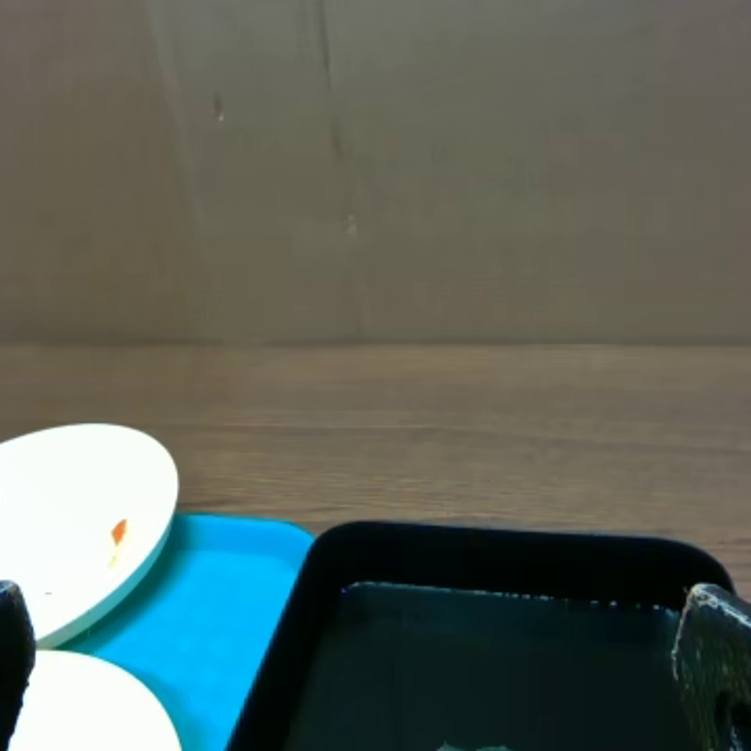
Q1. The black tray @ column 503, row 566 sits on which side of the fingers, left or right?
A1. Right for the black tray @ column 503, row 566.

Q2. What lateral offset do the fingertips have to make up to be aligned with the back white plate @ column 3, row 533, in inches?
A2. Something like 8.5 inches left.

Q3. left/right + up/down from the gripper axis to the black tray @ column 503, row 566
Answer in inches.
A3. It's 2.9 inches right and 5.9 inches down in the gripper's frame.

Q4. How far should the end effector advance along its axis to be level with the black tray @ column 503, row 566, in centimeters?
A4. It's 18.9 centimeters.

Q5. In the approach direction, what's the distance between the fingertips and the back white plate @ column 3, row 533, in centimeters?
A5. 26.4 centimeters more.

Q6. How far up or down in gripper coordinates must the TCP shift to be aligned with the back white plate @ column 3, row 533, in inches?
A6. The gripper should go 7.5 inches down.

